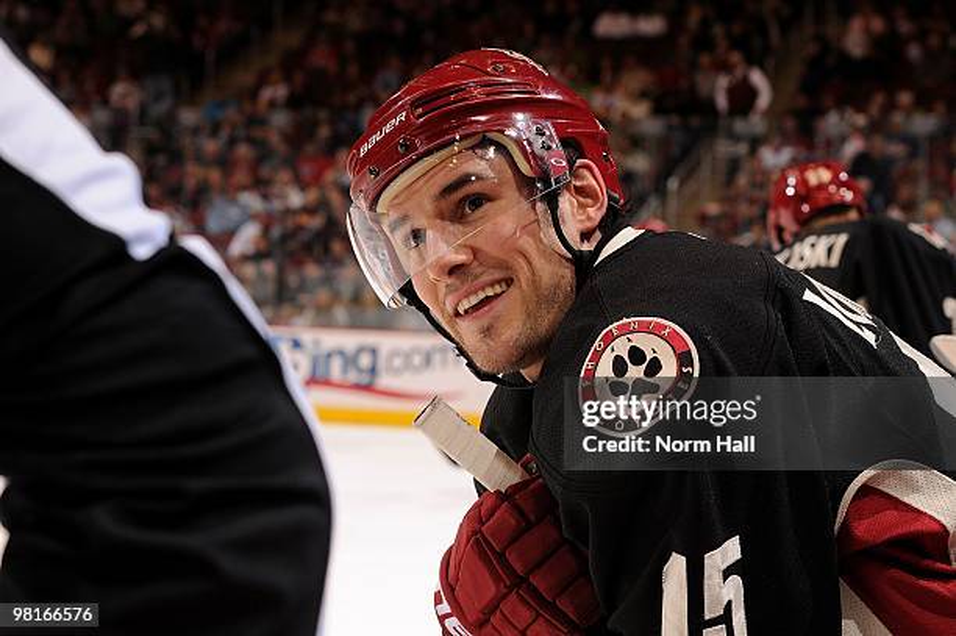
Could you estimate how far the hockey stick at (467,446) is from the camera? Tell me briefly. Approximately 1.5 metres.
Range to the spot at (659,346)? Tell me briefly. That's 1.3 metres.
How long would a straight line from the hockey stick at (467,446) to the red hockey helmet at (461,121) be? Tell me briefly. Best guess: 0.3 metres.
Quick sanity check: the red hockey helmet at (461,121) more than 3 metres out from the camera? no
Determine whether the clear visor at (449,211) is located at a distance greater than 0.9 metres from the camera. yes
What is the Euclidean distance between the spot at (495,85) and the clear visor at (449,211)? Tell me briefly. Just about 0.1 metres.
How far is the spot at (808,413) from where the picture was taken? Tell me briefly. Roughly 1.3 metres.
